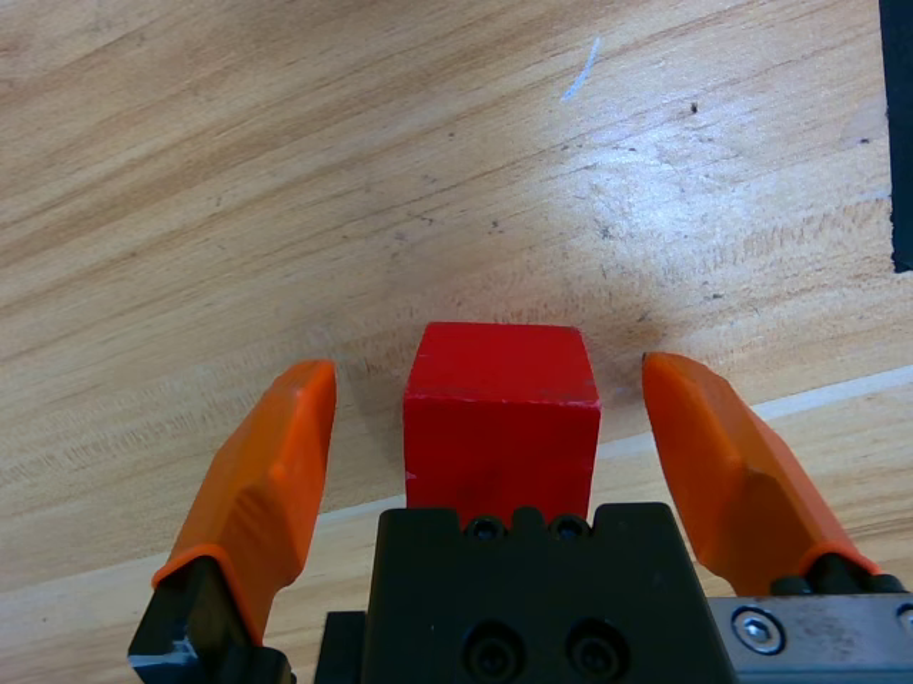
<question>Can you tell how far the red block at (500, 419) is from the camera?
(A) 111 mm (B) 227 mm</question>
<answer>A</answer>
